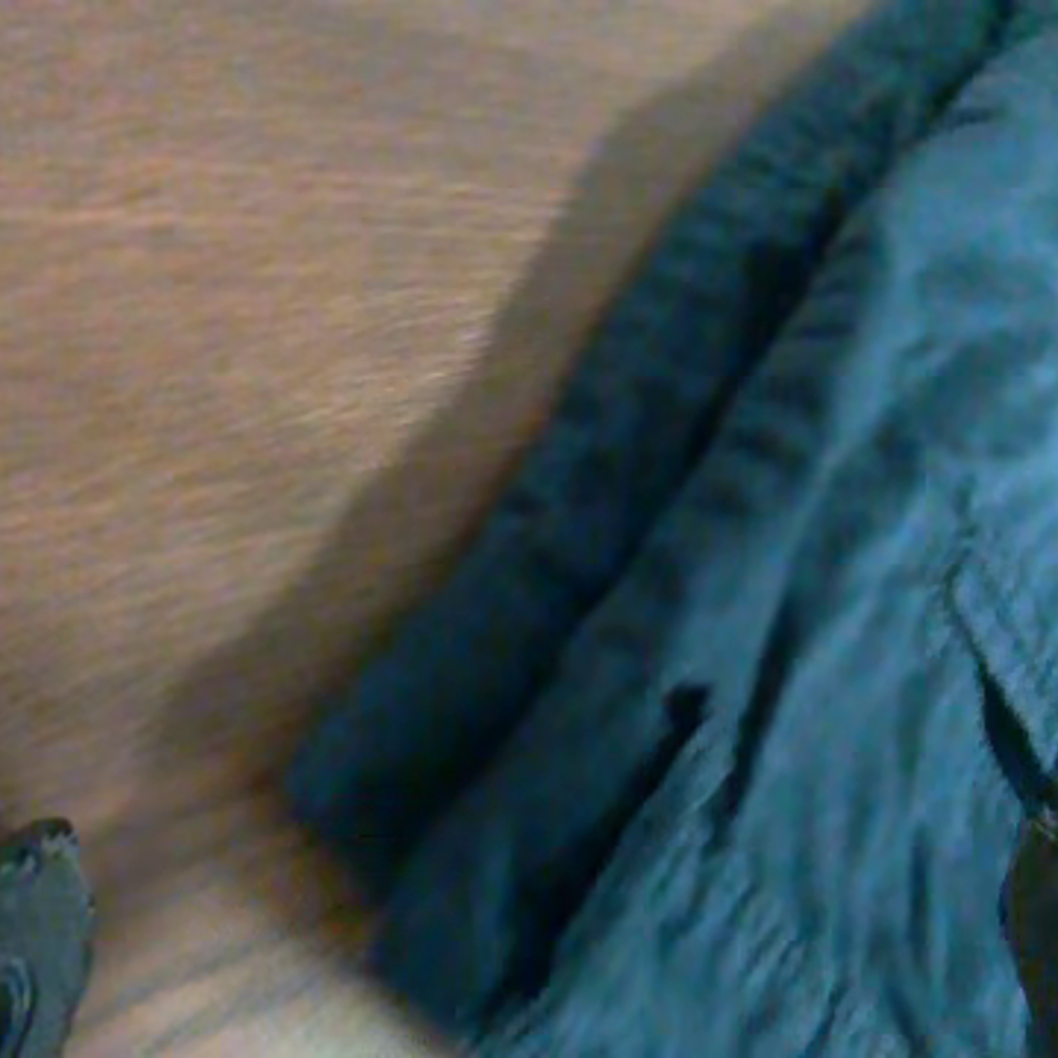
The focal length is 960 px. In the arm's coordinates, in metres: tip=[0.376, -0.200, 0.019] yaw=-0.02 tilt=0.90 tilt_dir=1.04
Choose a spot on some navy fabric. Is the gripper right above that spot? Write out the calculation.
Navy fabric: at (983, 527)
Going straight down, the gripper lands at: (426, 857)
Gap right in the image: about 0.102 m
Gap up in the image: about 0.057 m
Image right, in the arm's axes = (cos(yaw), sin(yaw)) = (cos(-0.02), sin(-0.02)) = (1.000, -0.020)
Image up, in the arm's axes = (-sin(yaw), cos(yaw)) = (0.020, 1.000)
Move = gap right * image right + gap up * image up = 0.102 * (1.000, -0.020) + 0.057 * (0.020, 1.000) = (0.103, 0.055) m
New position = tip + move = (0.376, -0.200) + (0.103, 0.055) = (0.479, -0.145) m
Distance to move = sqrt(0.103^2 + 0.055^2) = 0.117 m
Lined up (within 0.02 m)? 0.117 >= 0.02, so no
